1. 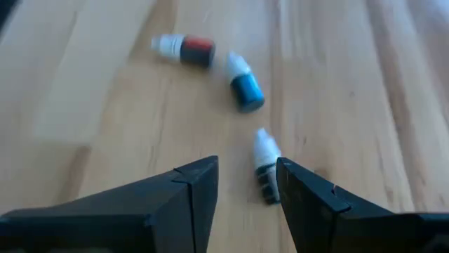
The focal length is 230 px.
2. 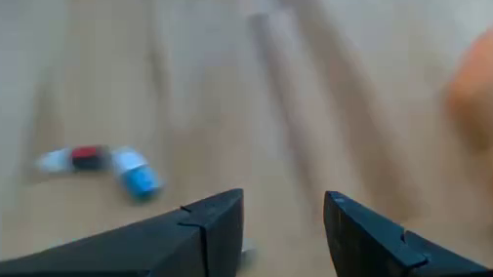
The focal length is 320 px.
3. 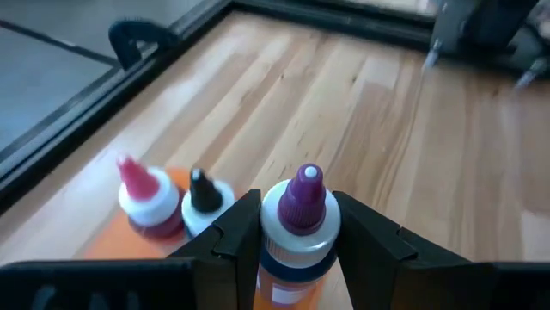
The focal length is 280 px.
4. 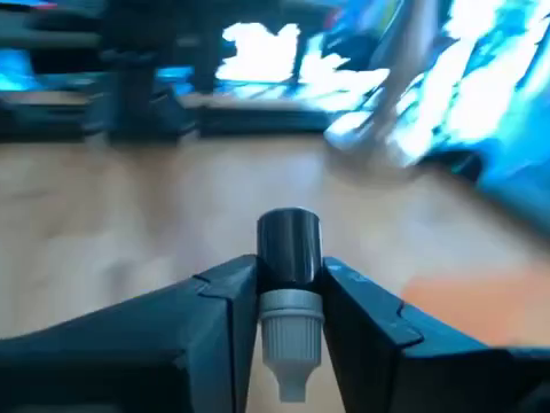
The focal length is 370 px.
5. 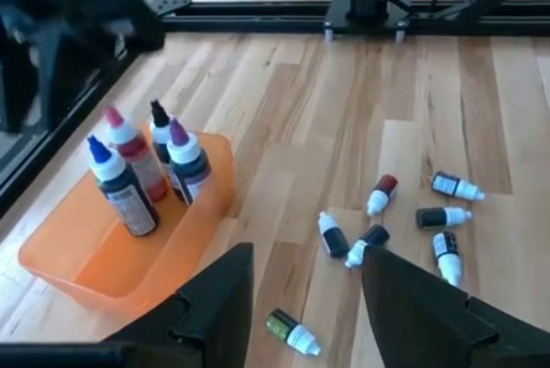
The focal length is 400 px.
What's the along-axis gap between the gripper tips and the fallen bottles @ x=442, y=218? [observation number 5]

~0.244 m

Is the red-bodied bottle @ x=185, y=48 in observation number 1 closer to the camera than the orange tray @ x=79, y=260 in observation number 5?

yes

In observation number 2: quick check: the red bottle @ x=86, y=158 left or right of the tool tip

left

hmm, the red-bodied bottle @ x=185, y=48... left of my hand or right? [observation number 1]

left

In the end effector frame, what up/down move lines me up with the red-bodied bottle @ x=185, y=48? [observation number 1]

up by 0.051 m

